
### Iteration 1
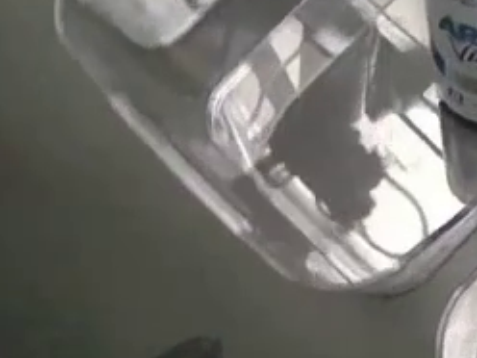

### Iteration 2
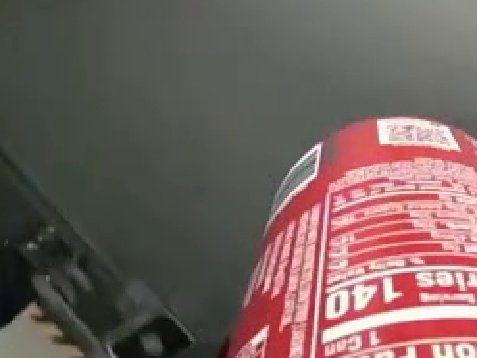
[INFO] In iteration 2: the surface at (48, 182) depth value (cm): 31.4
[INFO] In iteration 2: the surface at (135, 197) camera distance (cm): 29.7
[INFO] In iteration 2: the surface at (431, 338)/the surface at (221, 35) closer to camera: surface at (431, 338)
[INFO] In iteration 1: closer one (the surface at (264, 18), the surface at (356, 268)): surface at (356, 268)
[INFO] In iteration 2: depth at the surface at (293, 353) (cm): 7.0
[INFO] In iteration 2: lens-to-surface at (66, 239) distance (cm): 31.6
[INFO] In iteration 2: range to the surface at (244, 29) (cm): 26.7
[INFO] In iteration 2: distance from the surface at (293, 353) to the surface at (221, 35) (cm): 21.6
